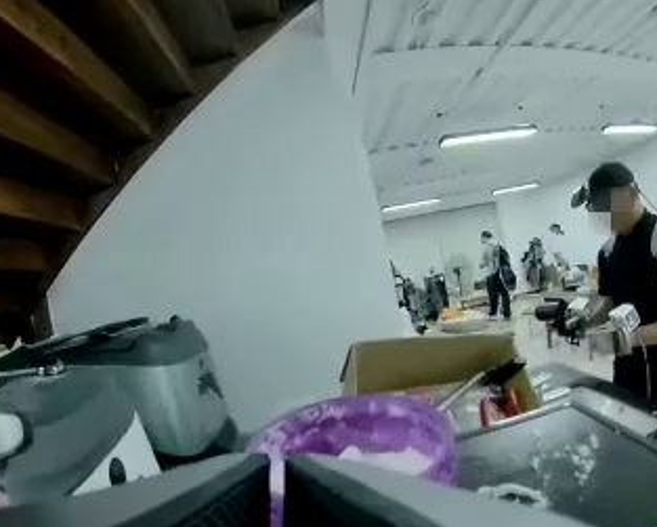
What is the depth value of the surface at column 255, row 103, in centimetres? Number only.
137.1

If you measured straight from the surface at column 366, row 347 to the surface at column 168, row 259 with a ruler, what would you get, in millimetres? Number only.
935

